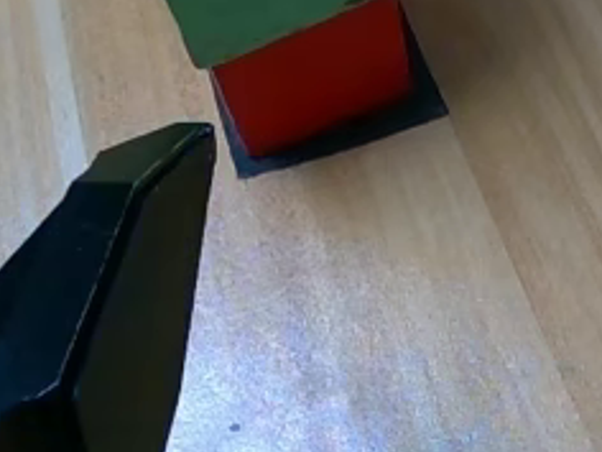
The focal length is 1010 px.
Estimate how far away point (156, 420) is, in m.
0.102
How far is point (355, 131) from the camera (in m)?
0.220
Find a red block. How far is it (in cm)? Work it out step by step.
Location: (330, 75)
Opposite edges: (231, 119), (405, 38)
Size in the image = √((405 − 231)² + (119 − 38)²) = 192 px
Physical size ≈ 3.9 cm
Depth = focal length × physical size / size in the image = 1010 × 3.9 / 192 = 20.5 cm
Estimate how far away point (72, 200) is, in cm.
9.8
